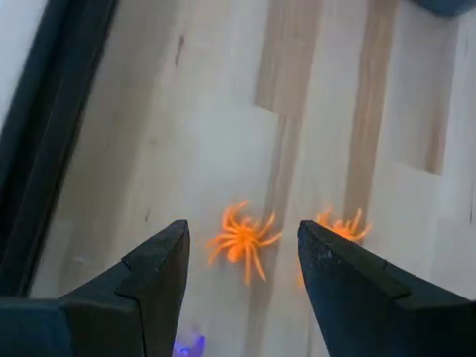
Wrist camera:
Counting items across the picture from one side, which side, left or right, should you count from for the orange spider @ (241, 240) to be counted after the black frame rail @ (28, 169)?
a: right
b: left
b
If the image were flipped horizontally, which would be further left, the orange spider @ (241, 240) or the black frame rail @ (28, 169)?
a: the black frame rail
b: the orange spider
b
